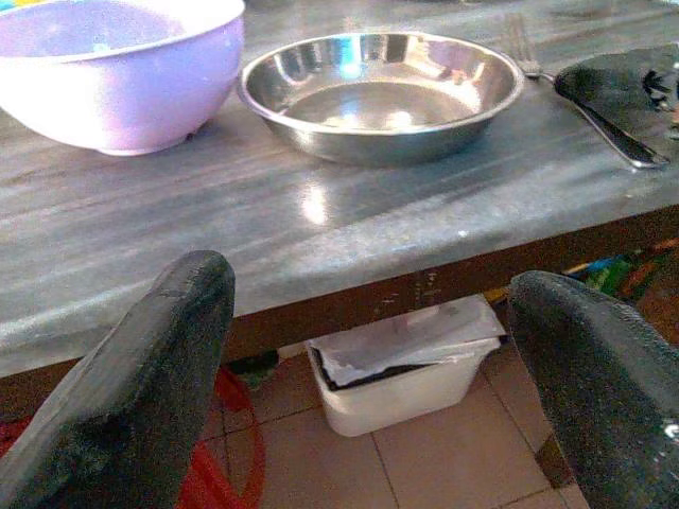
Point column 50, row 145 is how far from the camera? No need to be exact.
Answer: about 25 centimeters
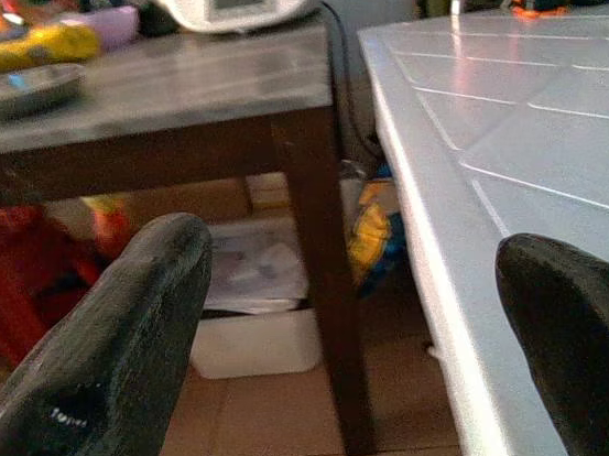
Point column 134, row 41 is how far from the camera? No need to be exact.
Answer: about 91 centimeters
